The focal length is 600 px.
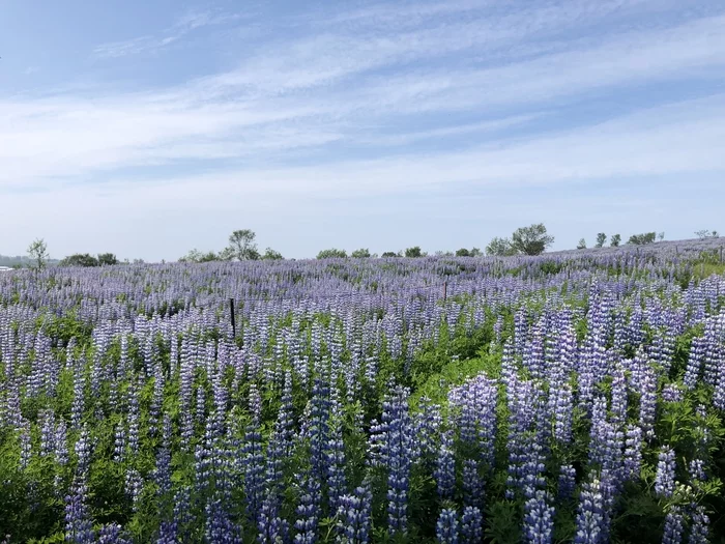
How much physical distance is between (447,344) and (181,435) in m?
6.00

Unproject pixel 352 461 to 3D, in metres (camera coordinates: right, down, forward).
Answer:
(-0.10, 1.87, 5.93)

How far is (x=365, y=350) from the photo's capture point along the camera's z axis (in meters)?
12.0

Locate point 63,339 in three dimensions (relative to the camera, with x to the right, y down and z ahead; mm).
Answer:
(-8210, 1850, 16531)

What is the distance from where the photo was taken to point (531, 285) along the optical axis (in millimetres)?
20141

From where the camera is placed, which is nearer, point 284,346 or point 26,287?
point 284,346

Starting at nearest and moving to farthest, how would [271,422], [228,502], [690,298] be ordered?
[228,502] < [271,422] < [690,298]

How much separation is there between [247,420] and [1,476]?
2.96 metres

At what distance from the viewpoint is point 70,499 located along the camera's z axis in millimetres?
6539

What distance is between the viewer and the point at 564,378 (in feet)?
27.5

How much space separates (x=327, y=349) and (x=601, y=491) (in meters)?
7.01

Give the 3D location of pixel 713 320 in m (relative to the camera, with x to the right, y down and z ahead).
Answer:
(6.02, 0.84, 10.33)

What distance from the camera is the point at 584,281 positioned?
20.3 metres

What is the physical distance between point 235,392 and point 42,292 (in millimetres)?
14489

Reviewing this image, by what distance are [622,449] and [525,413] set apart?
1.66 metres

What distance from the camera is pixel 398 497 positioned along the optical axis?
5277 millimetres

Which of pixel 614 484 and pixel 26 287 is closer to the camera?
pixel 614 484

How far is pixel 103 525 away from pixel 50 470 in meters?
2.12

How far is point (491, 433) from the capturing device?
6656 mm

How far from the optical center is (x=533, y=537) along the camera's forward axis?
4.86 m

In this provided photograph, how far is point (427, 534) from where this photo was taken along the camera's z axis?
5.93 meters

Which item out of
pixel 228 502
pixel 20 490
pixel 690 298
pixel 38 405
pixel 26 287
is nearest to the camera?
pixel 228 502

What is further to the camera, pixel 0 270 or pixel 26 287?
pixel 0 270
